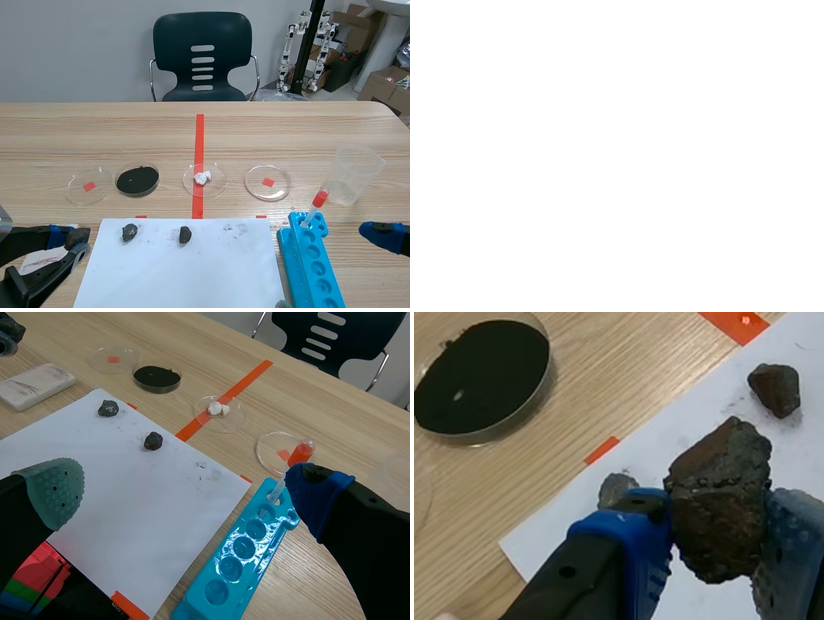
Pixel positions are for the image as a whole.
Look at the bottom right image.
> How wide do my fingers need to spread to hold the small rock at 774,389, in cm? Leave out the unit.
2.7
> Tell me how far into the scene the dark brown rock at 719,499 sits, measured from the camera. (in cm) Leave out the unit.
13.7
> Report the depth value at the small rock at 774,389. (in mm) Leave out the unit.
271
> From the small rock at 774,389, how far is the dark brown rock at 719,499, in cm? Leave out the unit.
15.1
